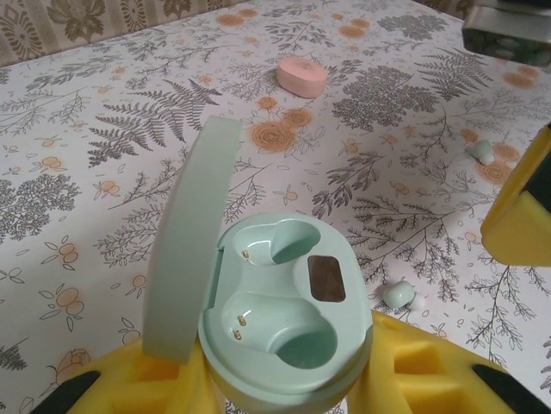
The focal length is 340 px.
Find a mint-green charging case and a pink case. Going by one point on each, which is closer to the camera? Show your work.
Mint-green charging case: at (270, 292), depth ≈ 8.0 cm
Pink case: at (301, 77), depth ≈ 35.7 cm
Depths: 8.0 < 35.7
Closer: mint-green charging case
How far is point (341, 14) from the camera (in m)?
0.541
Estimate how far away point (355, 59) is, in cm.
44.5
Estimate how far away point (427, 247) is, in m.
0.260
